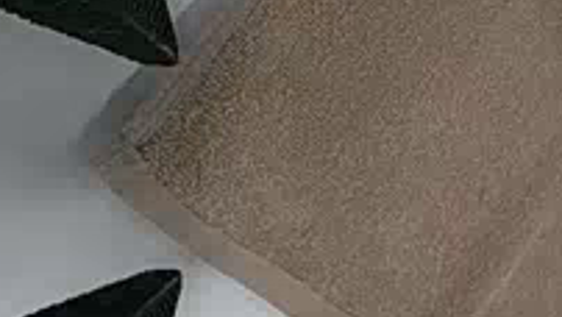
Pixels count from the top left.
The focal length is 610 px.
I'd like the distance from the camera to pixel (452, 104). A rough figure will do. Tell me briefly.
The camera sees pixel (452, 104) at a depth of 26 centimetres.
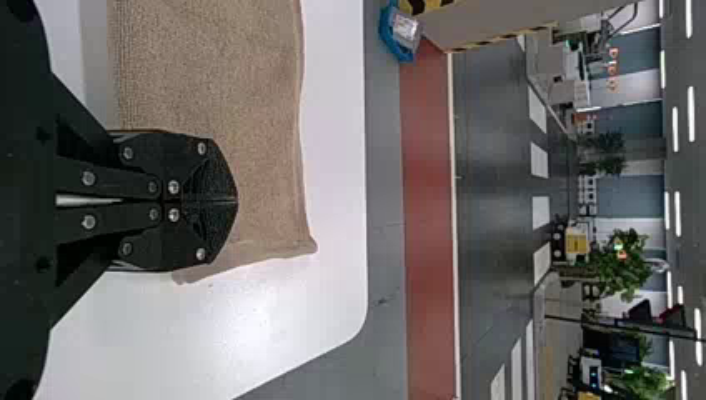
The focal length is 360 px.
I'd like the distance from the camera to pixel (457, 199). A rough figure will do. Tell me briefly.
The camera sees pixel (457, 199) at a depth of 306 centimetres.
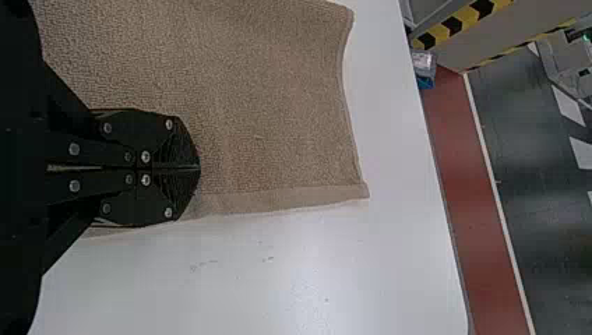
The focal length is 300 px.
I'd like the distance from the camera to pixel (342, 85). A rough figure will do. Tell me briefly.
The camera sees pixel (342, 85) at a depth of 33 centimetres.
